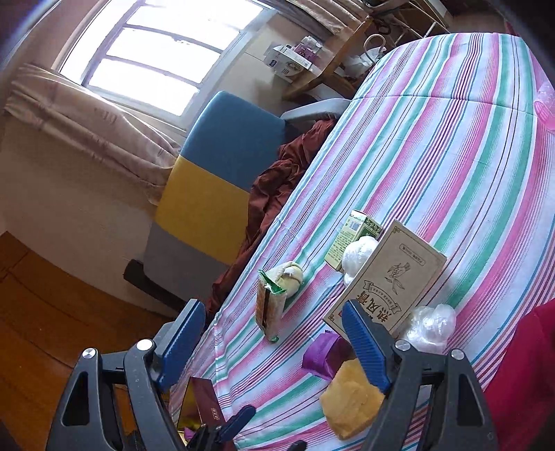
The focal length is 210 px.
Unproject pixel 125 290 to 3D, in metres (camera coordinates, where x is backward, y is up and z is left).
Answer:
(-1.346, -0.371, 1.149)

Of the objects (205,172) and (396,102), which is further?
(205,172)

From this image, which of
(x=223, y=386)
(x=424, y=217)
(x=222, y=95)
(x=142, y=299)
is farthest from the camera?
(x=142, y=299)

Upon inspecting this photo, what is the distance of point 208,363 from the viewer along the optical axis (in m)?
0.49

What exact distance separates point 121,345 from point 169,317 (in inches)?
20.44

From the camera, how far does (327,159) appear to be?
0.38 m

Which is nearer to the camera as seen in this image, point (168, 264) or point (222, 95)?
point (222, 95)

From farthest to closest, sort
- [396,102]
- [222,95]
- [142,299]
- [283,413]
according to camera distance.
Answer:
[142,299], [222,95], [396,102], [283,413]

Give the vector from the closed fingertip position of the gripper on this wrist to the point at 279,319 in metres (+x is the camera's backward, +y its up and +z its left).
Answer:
(-0.159, -0.073, -0.009)

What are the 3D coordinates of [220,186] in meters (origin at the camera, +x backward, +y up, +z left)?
(-0.925, 0.254, 0.236)

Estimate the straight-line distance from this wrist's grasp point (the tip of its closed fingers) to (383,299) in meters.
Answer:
0.08

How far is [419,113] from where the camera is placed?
0.678ft

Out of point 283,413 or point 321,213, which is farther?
point 321,213

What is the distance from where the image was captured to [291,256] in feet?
1.21

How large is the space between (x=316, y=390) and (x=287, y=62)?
1226 millimetres

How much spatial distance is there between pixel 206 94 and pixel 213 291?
1.11 m

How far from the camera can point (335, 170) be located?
349mm

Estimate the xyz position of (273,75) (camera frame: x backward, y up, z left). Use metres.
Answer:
(-0.975, 0.985, -0.002)

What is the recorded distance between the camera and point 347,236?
0.747 ft

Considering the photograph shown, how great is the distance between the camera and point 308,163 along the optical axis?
0.58 metres

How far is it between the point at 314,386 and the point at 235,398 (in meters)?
0.21

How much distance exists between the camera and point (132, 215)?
1.14 metres

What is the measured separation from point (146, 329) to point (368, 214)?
1645 millimetres

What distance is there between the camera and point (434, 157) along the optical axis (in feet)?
0.58

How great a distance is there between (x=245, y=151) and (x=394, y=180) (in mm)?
774

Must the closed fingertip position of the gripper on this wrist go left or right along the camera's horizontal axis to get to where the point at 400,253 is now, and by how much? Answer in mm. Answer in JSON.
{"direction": "right", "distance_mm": 88}

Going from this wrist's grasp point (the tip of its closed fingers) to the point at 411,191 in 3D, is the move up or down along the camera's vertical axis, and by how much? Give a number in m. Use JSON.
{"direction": "up", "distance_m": 0.094}
